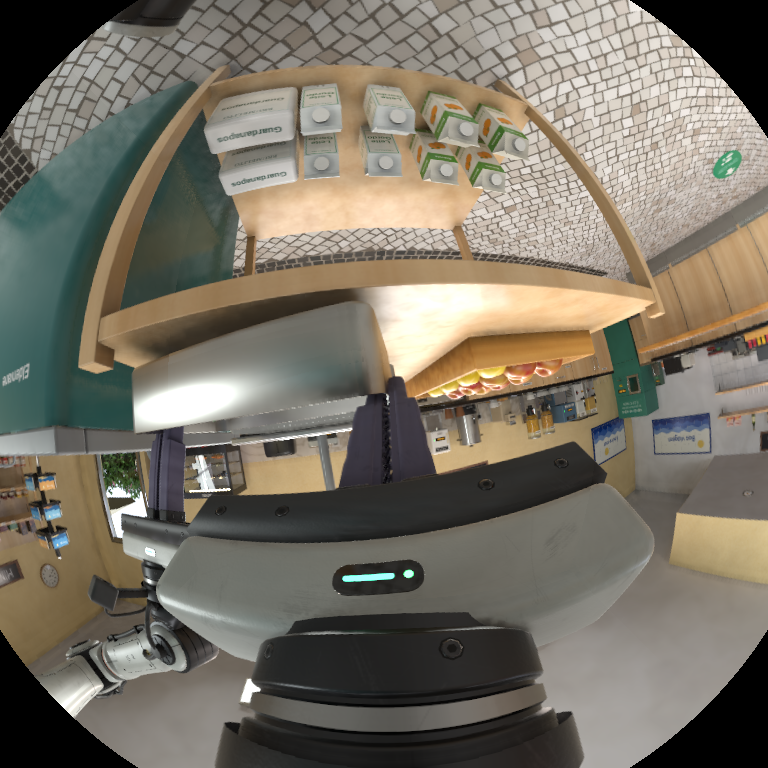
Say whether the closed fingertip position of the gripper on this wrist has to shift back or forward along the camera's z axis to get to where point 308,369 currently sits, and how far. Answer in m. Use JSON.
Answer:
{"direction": "back", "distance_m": 0.039}

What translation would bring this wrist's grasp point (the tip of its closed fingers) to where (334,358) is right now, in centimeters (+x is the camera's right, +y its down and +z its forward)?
(-3.4, -2.2, -3.9)

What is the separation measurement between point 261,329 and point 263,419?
0.191m

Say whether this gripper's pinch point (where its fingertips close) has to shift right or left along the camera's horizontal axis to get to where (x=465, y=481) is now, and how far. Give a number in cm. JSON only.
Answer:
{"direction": "right", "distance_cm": 1.9}

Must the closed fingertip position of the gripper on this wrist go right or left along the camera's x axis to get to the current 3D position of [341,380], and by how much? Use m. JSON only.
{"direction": "left", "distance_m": 0.029}

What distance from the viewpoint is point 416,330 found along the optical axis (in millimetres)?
322

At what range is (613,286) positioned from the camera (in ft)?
0.848

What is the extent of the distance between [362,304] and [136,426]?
23.3cm

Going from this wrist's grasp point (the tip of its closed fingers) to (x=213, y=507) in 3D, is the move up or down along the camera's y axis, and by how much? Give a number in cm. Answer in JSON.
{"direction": "down", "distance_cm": 3.5}

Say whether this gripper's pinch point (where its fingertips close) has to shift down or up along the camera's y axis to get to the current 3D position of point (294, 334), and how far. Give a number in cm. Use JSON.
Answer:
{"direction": "up", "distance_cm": 3.9}

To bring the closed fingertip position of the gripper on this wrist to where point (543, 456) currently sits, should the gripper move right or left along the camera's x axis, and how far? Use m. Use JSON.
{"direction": "right", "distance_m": 0.045}

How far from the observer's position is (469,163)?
520 mm

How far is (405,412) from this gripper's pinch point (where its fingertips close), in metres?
0.067

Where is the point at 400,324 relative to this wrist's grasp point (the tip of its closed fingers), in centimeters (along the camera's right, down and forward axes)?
(1.5, -7.1, 8.4)

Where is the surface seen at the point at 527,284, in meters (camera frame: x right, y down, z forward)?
(0.137, -0.095, 0.225)

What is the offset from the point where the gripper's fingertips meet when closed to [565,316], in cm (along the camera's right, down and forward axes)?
(26.5, -10.6, 12.9)

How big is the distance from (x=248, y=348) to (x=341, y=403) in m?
0.164

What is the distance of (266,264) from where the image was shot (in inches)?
49.37

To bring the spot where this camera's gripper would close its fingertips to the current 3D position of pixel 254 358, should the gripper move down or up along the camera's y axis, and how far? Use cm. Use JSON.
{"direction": "up", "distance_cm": 2.4}

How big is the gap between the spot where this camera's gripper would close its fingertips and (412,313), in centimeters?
9.9
